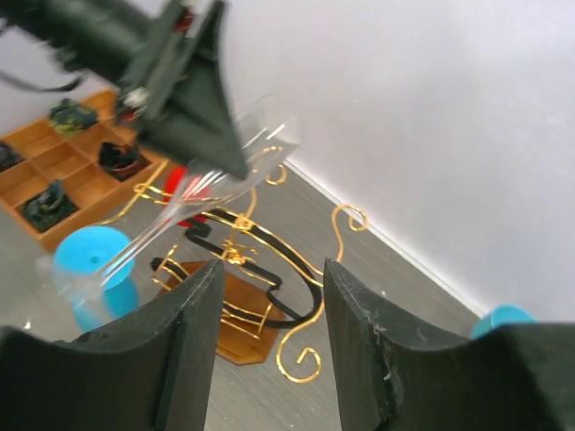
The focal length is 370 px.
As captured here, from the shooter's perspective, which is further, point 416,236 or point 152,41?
point 416,236

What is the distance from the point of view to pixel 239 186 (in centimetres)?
27.8

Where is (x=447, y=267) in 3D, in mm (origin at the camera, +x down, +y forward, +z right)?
(108, 774, 331)

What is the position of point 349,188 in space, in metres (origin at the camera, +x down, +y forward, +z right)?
(-0.061, 0.837, 0.139)

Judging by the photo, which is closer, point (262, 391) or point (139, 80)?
point (139, 80)

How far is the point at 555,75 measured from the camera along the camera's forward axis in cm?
49.5

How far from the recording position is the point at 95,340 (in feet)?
0.22

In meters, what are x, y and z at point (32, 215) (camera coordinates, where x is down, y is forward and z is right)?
(0.000, 0.621, -0.438)

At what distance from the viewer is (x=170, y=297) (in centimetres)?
10.0

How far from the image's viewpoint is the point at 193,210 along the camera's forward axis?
0.901 ft

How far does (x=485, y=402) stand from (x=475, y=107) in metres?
0.63

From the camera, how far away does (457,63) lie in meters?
0.56

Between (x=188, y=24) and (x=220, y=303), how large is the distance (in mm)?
210

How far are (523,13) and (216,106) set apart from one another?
0.46 metres

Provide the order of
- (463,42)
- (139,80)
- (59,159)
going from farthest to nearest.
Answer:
(59,159) → (463,42) → (139,80)

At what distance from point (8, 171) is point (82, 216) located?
17.2 cm

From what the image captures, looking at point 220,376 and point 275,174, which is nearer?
point 220,376

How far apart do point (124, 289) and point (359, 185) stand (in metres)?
0.54

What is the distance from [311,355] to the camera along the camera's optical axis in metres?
0.63

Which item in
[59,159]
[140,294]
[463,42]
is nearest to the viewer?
[463,42]

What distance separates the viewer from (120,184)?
70.8cm

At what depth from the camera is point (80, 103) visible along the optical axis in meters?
0.83

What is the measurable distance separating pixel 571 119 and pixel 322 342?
50.0 cm
